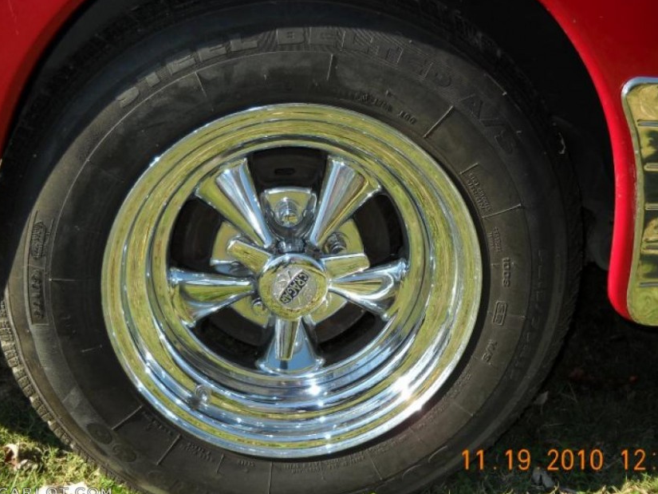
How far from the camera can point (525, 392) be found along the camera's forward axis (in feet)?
6.90

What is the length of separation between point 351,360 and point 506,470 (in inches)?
24.1

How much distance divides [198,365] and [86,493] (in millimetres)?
498

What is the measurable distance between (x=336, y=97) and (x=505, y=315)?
2.40ft

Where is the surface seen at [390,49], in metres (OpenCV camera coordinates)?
(0.14, -0.46, 1.77)

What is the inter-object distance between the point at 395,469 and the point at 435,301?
483 mm

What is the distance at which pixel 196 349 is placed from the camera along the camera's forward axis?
2230 mm

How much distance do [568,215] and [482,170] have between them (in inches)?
10.2

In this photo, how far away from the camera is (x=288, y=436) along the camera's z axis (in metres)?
2.14

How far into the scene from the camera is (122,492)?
7.38 feet

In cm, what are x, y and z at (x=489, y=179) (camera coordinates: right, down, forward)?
(40, -17, 190)

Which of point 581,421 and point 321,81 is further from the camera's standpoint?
point 581,421

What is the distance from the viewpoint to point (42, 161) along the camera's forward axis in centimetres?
181

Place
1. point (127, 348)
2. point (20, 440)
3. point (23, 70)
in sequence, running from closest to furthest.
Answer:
point (23, 70) < point (127, 348) < point (20, 440)

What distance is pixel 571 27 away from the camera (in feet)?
5.46

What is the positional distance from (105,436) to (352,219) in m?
0.91

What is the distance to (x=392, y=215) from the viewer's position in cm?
233

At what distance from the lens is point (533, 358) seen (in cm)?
207

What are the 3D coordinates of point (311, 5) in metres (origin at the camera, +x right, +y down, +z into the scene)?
(-0.04, -0.55, 1.74)

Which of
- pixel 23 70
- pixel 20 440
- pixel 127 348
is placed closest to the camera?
pixel 23 70

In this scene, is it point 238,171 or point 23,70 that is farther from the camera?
point 238,171

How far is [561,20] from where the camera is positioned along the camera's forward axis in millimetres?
1662
